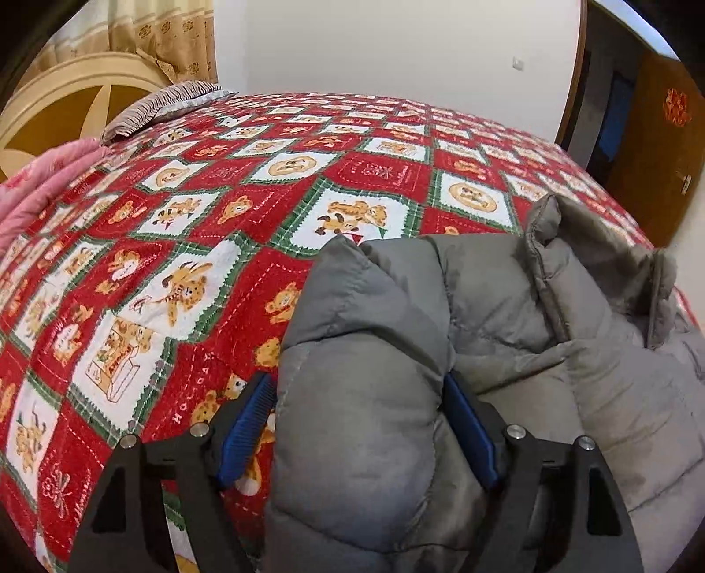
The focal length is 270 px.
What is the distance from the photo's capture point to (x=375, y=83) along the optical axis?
130.8 centimetres

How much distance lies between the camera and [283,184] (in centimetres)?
21.4

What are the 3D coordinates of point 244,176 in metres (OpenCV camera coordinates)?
(-0.110, -0.126, 0.235)

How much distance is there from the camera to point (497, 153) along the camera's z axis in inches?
14.65

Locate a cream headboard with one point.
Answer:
[66, 106]

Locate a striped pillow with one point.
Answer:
[159, 106]

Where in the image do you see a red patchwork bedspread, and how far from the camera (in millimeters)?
(198, 247), 163 millimeters

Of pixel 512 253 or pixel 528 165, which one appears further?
pixel 528 165

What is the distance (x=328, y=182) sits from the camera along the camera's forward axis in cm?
20.8

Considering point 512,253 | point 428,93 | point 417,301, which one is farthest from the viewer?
point 428,93

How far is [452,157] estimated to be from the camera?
29.5cm

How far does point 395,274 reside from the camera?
10.8 centimetres

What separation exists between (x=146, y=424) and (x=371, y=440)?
0.330 feet

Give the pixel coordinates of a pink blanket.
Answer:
(40, 190)

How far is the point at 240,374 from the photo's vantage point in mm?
107

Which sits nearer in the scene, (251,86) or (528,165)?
(528,165)

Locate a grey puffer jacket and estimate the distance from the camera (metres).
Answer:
(507, 335), 0.111 metres

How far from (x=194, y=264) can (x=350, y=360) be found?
13.2cm

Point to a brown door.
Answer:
(652, 146)

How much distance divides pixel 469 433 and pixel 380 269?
0.219 feet

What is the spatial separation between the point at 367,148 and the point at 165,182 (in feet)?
0.812

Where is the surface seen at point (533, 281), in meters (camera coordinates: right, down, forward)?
(0.098, -0.011, 0.125)

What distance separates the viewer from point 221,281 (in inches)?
5.54
